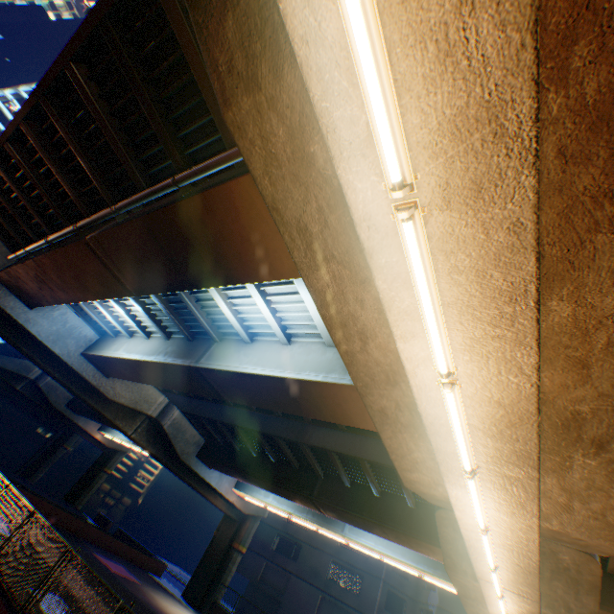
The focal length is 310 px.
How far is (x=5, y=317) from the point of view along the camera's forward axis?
15.9 metres

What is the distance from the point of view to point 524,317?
301 centimetres

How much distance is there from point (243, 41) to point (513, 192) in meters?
3.00

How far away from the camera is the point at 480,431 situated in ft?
14.7

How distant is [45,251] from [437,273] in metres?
14.5

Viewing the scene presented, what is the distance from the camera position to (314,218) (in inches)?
158

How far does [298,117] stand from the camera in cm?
328

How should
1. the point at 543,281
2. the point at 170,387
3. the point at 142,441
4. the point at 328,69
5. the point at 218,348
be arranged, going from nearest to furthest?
1. the point at 328,69
2. the point at 543,281
3. the point at 218,348
4. the point at 170,387
5. the point at 142,441

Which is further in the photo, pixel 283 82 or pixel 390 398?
pixel 390 398

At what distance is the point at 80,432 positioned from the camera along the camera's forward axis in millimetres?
40281

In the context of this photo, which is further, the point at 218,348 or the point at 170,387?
the point at 170,387

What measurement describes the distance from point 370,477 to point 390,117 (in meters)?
16.3

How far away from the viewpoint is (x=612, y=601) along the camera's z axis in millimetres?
10500

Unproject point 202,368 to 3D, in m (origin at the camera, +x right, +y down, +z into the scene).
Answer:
(-3.85, 2.29, 11.36)

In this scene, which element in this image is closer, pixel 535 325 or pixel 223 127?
pixel 535 325

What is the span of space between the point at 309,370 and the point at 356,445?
810 centimetres

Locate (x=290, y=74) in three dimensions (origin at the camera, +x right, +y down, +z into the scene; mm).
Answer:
(-167, -2312, 3051)

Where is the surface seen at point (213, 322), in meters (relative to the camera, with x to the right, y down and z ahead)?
(-3.63, 0.61, 11.91)

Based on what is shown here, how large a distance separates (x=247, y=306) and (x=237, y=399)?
408cm

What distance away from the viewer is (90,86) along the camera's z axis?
723 cm

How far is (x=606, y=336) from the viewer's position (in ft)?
11.2

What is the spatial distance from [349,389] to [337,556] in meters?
34.6

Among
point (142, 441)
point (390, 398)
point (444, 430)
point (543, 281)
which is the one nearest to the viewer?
point (543, 281)
